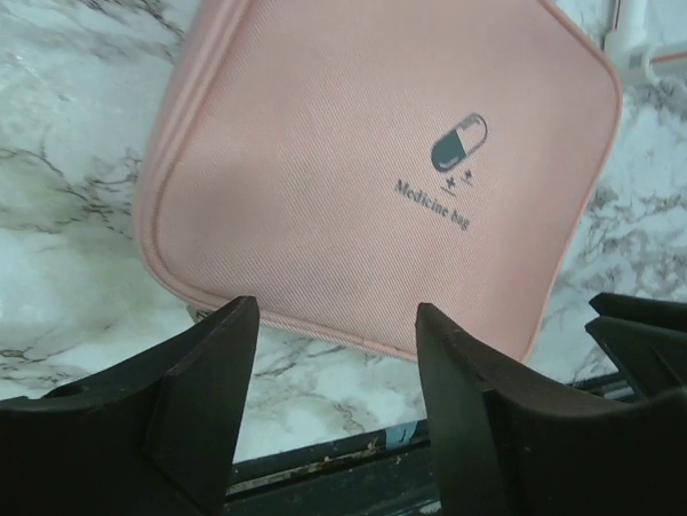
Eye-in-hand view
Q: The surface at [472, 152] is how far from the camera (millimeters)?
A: about 236 millimeters
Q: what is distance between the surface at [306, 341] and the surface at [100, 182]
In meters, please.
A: about 0.171 meters
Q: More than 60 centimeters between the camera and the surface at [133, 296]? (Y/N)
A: N
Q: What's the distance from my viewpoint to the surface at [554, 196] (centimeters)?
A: about 27.6 centimeters
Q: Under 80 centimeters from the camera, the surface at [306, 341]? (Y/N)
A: Y
